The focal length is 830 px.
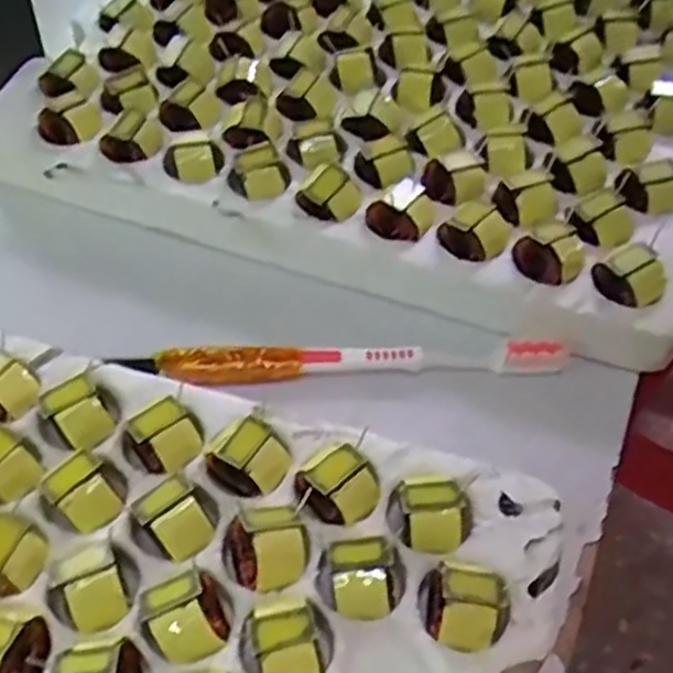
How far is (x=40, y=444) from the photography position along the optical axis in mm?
335

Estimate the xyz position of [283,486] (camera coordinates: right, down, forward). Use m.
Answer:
(-0.021, 0.060, 0.327)

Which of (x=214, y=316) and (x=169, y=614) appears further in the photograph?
(x=214, y=316)

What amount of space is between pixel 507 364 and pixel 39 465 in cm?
21.7

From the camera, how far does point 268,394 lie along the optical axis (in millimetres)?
388

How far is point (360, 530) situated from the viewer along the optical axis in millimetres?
321

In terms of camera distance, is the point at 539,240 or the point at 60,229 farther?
the point at 60,229

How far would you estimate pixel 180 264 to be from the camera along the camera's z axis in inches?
17.04

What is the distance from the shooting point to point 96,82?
1.533 feet

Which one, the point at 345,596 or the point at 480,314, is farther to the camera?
the point at 480,314

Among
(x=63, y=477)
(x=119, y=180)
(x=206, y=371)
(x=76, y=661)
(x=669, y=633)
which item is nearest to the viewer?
(x=76, y=661)

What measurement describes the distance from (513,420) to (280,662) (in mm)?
170

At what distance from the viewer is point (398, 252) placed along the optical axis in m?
0.411

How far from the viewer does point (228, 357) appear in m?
0.387

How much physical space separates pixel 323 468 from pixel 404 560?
0.153 ft

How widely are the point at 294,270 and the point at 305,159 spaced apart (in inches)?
2.37

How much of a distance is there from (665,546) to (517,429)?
2.731 feet

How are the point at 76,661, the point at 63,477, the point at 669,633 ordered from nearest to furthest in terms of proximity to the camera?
1. the point at 76,661
2. the point at 63,477
3. the point at 669,633

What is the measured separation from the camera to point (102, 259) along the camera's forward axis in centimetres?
43.7

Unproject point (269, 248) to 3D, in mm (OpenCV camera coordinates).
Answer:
(-34, -44, 422)

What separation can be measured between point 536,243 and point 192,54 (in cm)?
22.2

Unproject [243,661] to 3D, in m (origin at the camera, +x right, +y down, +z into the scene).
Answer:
(-0.033, 0.114, 0.284)

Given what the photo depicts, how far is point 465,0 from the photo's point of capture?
1.746 feet
